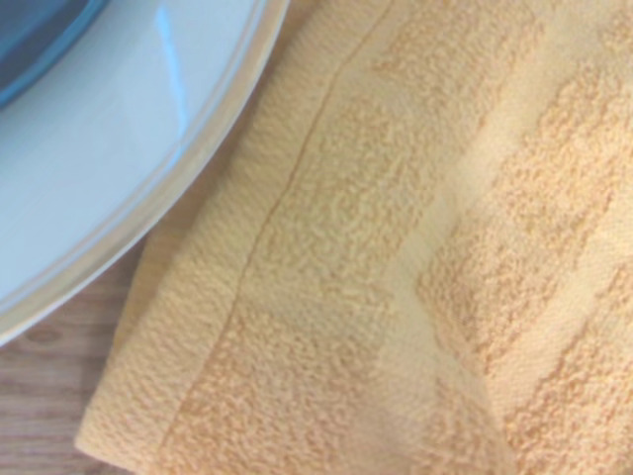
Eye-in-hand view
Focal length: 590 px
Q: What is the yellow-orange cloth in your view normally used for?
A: Drying or wiping things
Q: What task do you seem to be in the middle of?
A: It isn't clear, but it may involve handling the cloth or the dish beside it.
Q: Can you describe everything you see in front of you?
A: A yellow-orange terry cloth with a checked pattern fills most of the view, lying on a surface with a wood-grain look. At the upper left is part of a pale, round, plate-like object with a gold-coloured rim, with something dark blue-grey on it at the corner. The picture is slightly blurry.
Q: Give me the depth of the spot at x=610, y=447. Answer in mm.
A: 157 millimetres
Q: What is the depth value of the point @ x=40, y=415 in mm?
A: 124 millimetres
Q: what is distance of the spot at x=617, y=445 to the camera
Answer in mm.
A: 157 millimetres
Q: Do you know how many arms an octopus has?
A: Eight
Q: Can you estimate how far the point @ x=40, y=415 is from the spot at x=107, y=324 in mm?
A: 22 millimetres
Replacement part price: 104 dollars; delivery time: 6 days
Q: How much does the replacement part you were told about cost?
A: 104 dollars
